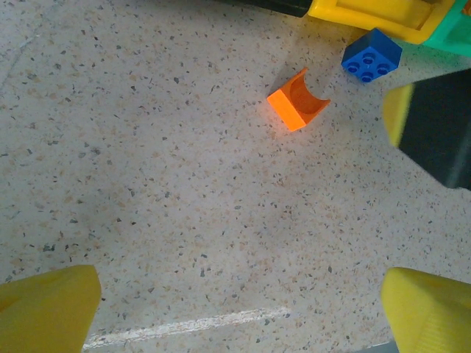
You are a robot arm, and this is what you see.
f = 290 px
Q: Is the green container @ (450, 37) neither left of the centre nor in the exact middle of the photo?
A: yes
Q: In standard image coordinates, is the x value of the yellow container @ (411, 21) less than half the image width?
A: no
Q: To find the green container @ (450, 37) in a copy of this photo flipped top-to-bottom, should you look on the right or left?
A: right
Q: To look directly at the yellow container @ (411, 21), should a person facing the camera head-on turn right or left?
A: left
